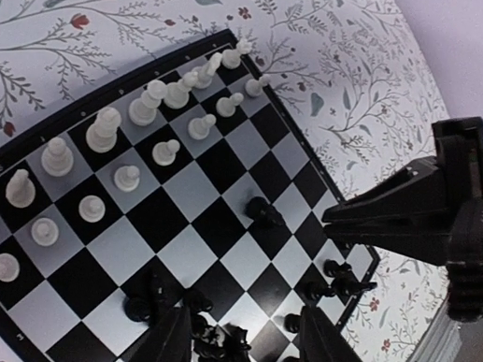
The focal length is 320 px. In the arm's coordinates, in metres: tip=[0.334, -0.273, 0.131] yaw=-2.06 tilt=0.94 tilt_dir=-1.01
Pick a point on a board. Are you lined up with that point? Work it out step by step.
Board: at (182, 228)
Spot straight below the gripper: (150, 292)
Offset right in the picture ≈ 0.023 m
Offset up in the picture ≈ 0.042 m
Picture right, in the arm's axes = (cos(yaw), sin(yaw)) = (cos(-2.06), sin(-2.06)) = (-0.470, -0.883)
Picture up, in the arm's axes = (-sin(yaw), cos(yaw)) = (0.883, -0.470)
Move = offset right × picture right + offset up × picture up = 0.023 × (-0.470, -0.883) + 0.042 × (0.883, -0.470) = (0.026, -0.040) m
Target = tip + move = (0.334, -0.273) + (0.026, -0.040) = (0.360, -0.313) m
Distance to move = √(0.026² + (-0.040)²) = 0.048 m
Lined up (within 0.02 m)? 0.048 ≥ 0.02, so no
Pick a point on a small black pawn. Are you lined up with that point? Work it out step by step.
Small black pawn: at (261, 210)
Spot straight below the gripper: (150, 292)
Offset right in the picture ≈ 0.084 m
Offset up in the picture ≈ 0.059 m
Picture right, in the arm's axes = (cos(yaw), sin(yaw)) = (cos(-2.06), sin(-2.06)) = (-0.470, -0.883)
Picture up, in the arm's axes = (-sin(yaw), cos(yaw)) = (0.883, -0.470)
Move = offset right × picture right + offset up × picture up = 0.084 × (-0.470, -0.883) + 0.059 × (0.883, -0.470) = (0.013, -0.102) m
Target = tip + move = (0.334, -0.273) + (0.013, -0.102) = (0.347, -0.375) m
Distance to move = √(0.013² + (-0.102)²) = 0.103 m
Lined up (within 0.02 m)? 0.103 ≥ 0.02, so no
